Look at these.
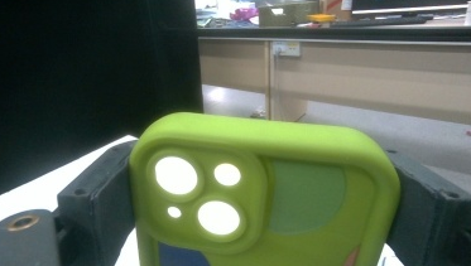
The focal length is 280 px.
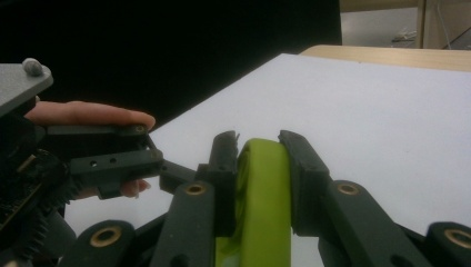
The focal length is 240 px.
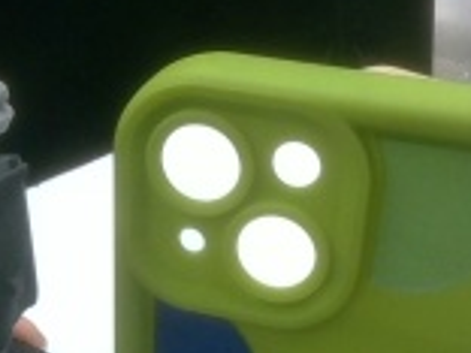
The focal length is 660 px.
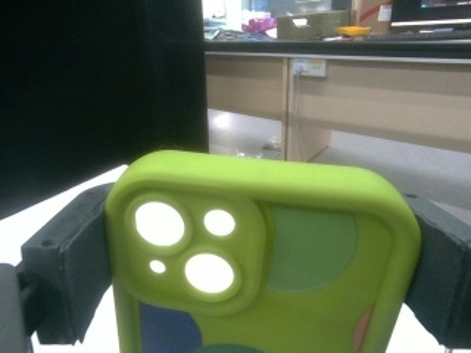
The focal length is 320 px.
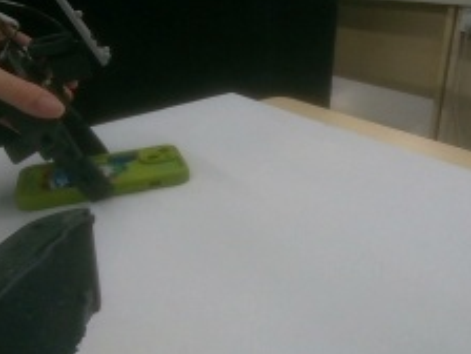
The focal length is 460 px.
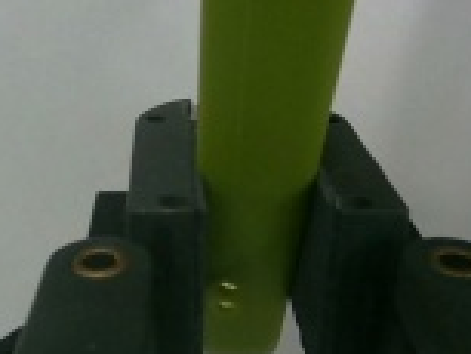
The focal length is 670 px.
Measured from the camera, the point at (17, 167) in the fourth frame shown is 115.3 centimetres away.
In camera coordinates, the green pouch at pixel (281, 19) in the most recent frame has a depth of 6.9 centimetres.
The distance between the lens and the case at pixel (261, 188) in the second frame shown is 7.8 centimetres.
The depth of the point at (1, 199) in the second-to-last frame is 41.6 centimetres.
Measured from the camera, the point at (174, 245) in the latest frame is 7.8 centimetres away.
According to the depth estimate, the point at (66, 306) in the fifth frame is 8.0 centimetres from the camera.
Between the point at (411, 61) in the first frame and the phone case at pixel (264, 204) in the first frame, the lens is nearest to the phone case at pixel (264, 204) in the first frame.
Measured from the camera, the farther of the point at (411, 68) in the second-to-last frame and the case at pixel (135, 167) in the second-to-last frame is the point at (411, 68) in the second-to-last frame.
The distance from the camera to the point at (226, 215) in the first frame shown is 8.2 centimetres.
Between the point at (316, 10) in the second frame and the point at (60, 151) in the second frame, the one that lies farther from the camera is the point at (316, 10) in the second frame.
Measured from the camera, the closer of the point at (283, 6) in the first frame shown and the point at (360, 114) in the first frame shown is the point at (283, 6) in the first frame shown.
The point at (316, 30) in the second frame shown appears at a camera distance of 136.8 centimetres.
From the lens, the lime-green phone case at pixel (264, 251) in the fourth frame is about 8.0 centimetres away.
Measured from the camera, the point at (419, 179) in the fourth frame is 186.9 centimetres away.
